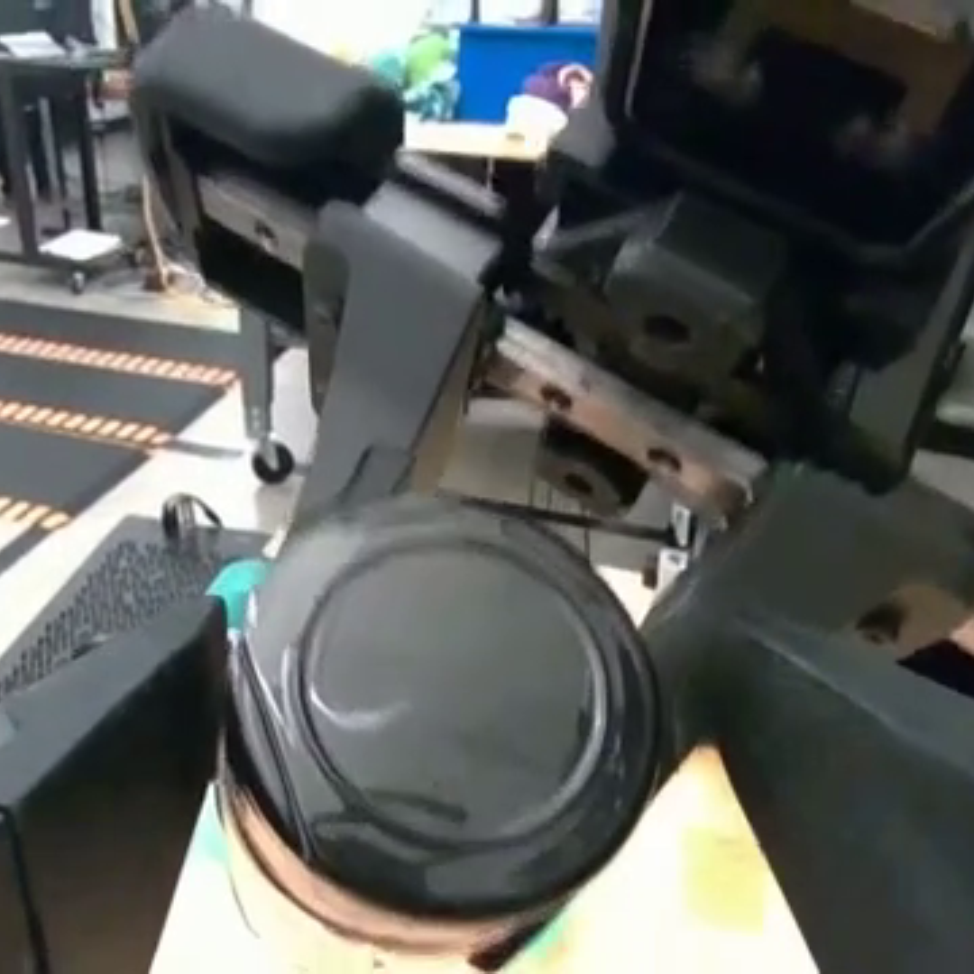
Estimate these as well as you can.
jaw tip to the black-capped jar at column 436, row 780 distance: 28 mm.
